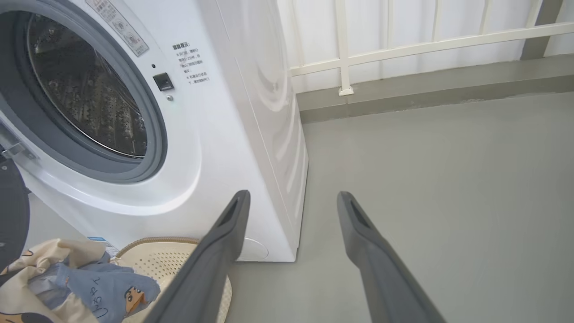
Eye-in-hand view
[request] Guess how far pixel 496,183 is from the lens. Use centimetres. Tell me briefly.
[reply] In camera coordinates, pixel 496,183 has a depth of 55 centimetres.
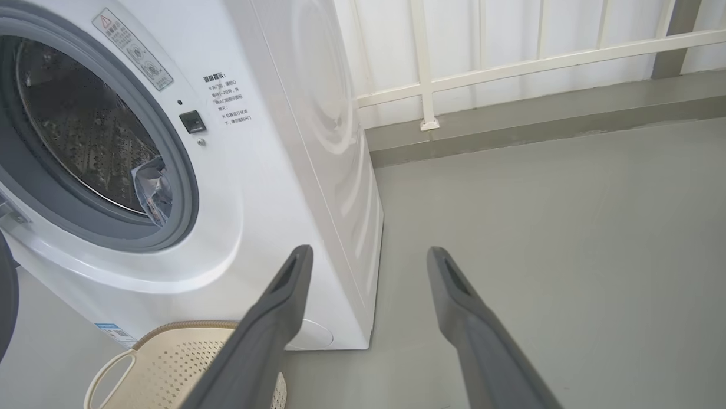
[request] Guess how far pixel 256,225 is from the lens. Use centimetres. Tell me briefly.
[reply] In camera coordinates, pixel 256,225 has a depth of 36 centimetres.
